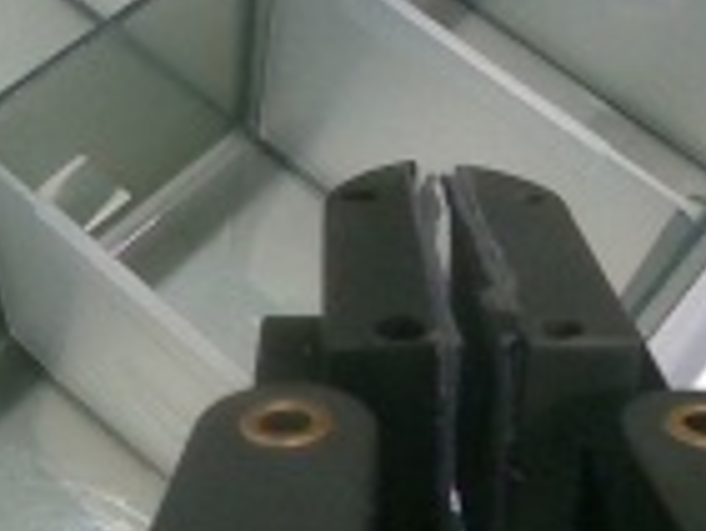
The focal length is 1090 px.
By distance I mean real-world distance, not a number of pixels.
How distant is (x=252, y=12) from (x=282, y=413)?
0.09 meters

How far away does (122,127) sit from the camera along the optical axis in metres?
0.14

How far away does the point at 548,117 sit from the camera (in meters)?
0.12

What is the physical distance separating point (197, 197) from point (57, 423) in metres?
0.04

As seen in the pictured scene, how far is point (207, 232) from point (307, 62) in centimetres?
2.9

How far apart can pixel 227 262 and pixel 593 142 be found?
0.188 ft

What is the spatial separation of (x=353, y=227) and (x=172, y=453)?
48 mm

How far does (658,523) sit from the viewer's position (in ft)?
0.20

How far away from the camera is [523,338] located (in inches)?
2.96

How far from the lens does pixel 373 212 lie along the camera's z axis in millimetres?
95

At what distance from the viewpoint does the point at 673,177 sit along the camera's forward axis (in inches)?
6.98

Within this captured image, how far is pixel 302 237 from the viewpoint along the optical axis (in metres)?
0.16

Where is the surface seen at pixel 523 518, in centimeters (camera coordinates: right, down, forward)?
(1.2, 1.8, 7.7)

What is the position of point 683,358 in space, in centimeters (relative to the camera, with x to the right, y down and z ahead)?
(4.8, 1.4, 15.7)

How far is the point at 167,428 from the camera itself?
123mm

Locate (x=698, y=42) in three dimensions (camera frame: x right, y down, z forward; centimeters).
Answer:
(5.1, -3.3, 16.4)

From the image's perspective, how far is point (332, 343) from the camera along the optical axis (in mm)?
76
